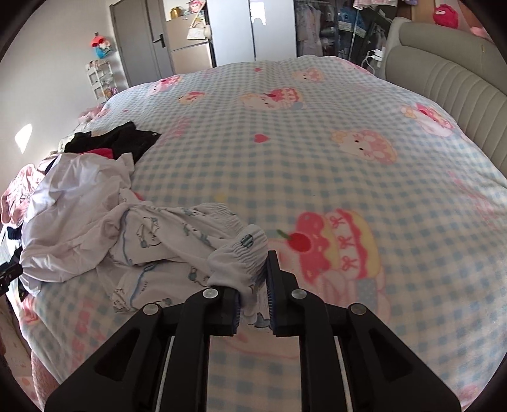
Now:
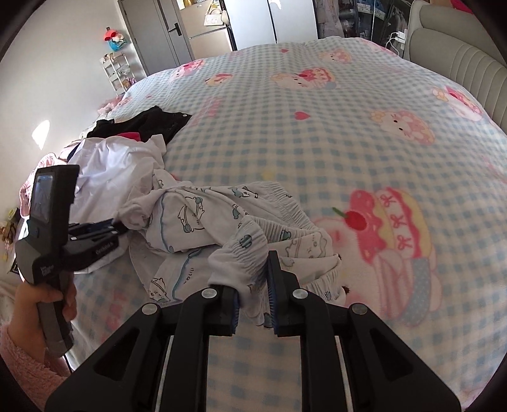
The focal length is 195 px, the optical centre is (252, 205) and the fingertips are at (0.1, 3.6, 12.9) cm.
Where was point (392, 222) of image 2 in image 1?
[339, 243]
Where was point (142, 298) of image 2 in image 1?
[107, 306]
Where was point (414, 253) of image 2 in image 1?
[359, 274]
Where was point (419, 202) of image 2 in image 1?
[370, 223]
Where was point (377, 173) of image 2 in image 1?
[329, 195]
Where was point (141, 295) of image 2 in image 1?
[106, 303]
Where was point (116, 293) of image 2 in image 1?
[84, 301]
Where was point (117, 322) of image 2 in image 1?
[85, 327]
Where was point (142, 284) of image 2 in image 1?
[107, 293]
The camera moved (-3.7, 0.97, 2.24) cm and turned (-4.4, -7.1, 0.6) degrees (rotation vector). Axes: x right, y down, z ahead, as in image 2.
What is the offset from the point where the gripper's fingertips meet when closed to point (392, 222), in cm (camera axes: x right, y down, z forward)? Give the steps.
Same point in image 1: (339, 243)
Lens distortion: too large to triangulate
Depth by eye ≈ 20.8 cm
Right of the camera ≈ 18.4 cm
Down from the camera ≈ 2.3 cm
Offset = (right, down, depth) − fingertips = (18.4, 2.3, 20.8) − (0.1, 3.6, 12.9) = (18.3, -1.3, 7.9) cm
If I closed now, would that point be between the fingertips? no
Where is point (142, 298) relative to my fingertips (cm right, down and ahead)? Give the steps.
Same point in image 1: (107, 306)
Lens distortion: too large to triangulate
Depth by eye ≈ 20.2 cm
Right of the camera ≈ -14.2 cm
Down from the camera ≈ 12.0 cm
Offset = (right, down, depth) − fingertips = (-14.2, 12.0, 20.2) − (0.1, 3.6, 12.9) = (-14.3, 8.4, 7.3) cm
If I closed now, would that point be between the fingertips? no
